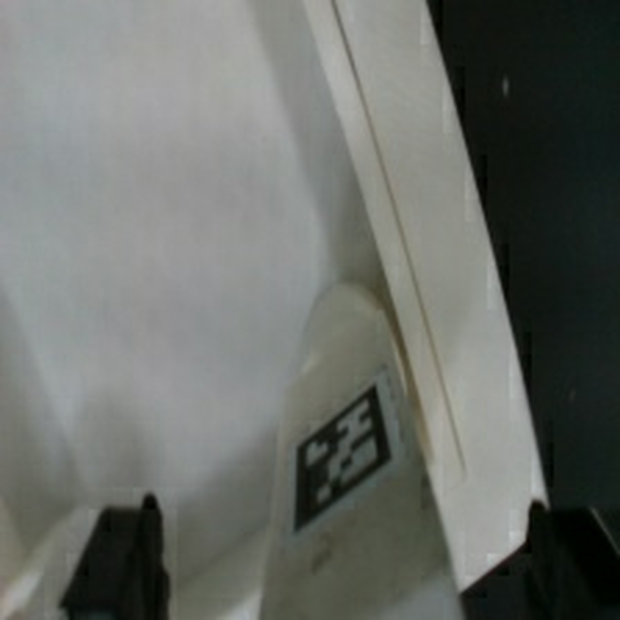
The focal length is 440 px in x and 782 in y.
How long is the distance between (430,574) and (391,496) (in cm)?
1.4

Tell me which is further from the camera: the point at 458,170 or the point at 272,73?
the point at 272,73

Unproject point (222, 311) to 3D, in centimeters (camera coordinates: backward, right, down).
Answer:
(-15.6, -3.3, 0.1)

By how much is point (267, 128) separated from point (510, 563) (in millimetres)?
130

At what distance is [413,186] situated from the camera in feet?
0.40

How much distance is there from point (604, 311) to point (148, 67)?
0.535ft

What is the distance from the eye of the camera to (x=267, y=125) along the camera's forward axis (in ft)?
0.48

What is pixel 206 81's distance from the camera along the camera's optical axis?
0.474ft

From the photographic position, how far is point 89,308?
15.8 cm

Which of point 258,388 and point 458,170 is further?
point 258,388

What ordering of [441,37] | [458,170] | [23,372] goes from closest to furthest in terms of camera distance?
[458,170] → [441,37] → [23,372]

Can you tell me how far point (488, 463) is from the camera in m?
0.13

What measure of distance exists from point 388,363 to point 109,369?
0.11 meters

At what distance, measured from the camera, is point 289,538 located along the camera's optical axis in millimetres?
85

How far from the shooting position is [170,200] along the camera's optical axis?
5.94 inches

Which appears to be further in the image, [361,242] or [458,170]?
[361,242]

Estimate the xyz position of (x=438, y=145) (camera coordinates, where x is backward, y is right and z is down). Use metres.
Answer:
(-0.119, 0.034, -0.024)

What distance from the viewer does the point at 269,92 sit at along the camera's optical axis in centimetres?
14.4

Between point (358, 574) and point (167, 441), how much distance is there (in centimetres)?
11.2

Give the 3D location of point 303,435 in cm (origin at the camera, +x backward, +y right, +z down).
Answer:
(-10.5, -0.3, 1.8)

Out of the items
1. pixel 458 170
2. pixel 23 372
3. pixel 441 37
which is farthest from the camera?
pixel 23 372

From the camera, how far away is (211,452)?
164mm

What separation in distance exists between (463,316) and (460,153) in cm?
2.6
